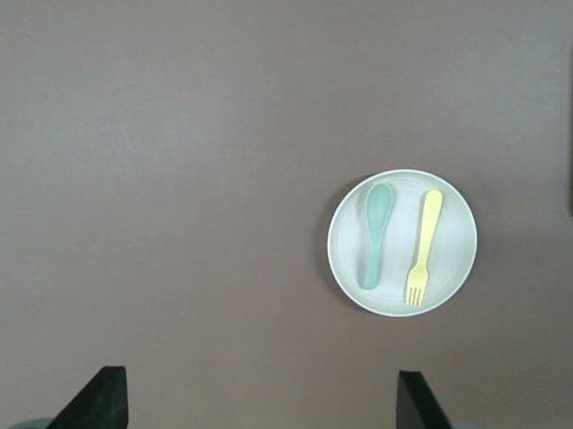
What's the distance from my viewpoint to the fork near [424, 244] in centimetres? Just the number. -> 62.0
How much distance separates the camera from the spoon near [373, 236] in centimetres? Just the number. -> 61.9
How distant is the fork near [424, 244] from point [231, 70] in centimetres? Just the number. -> 34.6
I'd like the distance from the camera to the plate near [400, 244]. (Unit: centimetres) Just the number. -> 62.7
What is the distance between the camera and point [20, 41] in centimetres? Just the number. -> 59.8
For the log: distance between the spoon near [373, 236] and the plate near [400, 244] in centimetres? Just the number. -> 4.1
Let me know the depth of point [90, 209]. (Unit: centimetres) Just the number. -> 62.4
